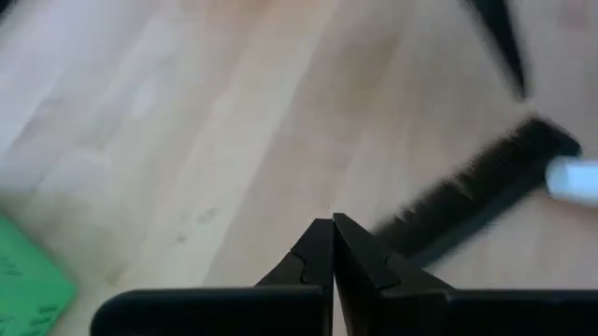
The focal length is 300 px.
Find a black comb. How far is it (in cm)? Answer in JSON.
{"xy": [462, 203], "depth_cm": 13.8}
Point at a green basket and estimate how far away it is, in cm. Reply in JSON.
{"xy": [35, 288], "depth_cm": 15.5}
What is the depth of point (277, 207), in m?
0.165
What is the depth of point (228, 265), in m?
0.159
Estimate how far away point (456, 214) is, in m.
0.137
